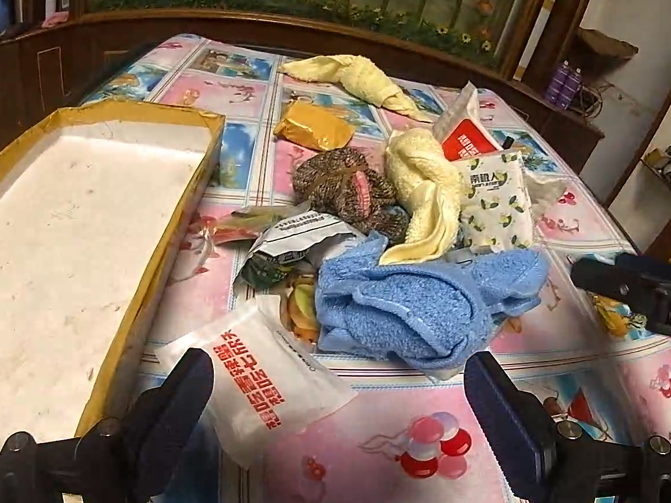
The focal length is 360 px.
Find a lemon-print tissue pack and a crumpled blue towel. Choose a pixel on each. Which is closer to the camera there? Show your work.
Lemon-print tissue pack: pixel (494, 201), depth ≈ 23.3 cm
Crumpled blue towel: pixel (419, 303), depth ≈ 16.1 cm
Compare the depths: 16.1 < 23.3
Closer to the camera: crumpled blue towel
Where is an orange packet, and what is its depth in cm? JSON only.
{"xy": [314, 128], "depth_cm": 33.7}
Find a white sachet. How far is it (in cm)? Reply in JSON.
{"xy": [267, 384], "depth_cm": 17.2}
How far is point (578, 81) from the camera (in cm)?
113.6
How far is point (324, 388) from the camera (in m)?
0.18
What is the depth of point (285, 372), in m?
0.18
